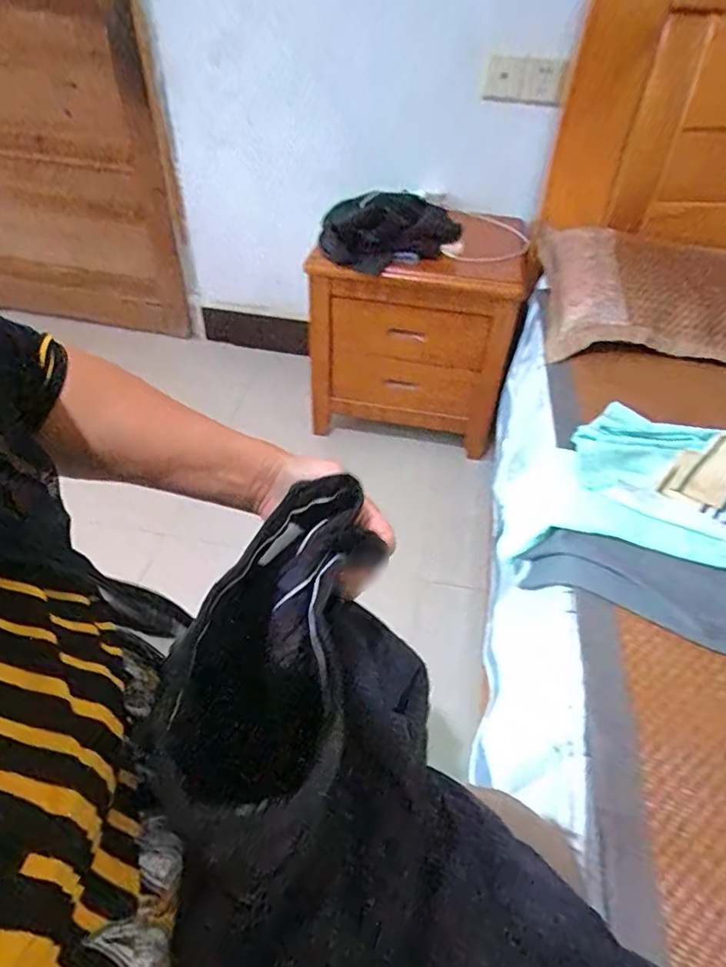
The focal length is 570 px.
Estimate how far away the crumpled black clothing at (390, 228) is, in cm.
136.2
